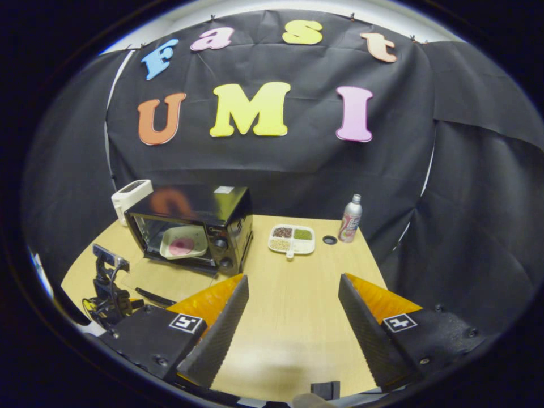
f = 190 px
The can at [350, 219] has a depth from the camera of 23.2 in.
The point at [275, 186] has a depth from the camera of 32.6 in.
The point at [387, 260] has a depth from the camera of 37.5 in.
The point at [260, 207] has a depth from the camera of 34.7 in.
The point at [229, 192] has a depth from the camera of 21.4 in.
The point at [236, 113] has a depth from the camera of 27.6 in.
